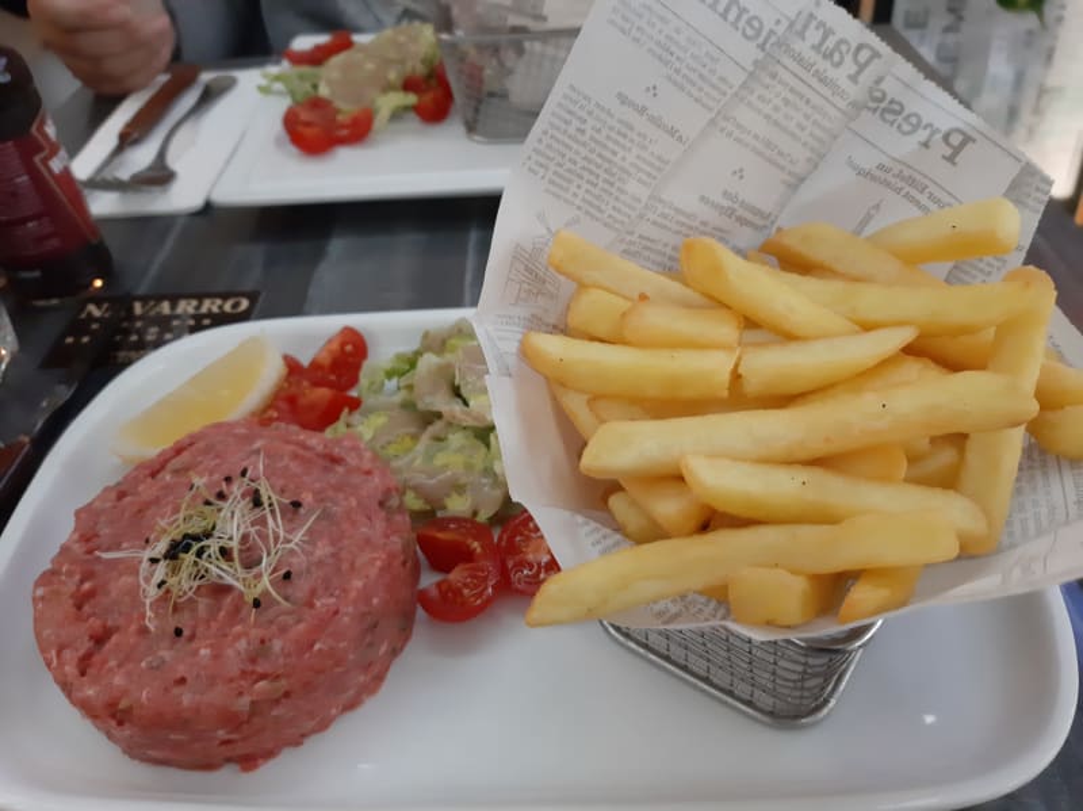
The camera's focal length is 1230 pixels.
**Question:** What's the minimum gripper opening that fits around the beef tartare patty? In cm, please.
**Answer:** Approx. 9.5cm.

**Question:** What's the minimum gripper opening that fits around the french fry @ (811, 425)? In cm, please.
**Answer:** Approx. 1.1cm.

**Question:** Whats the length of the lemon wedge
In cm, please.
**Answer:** Approx. 6.1cm.

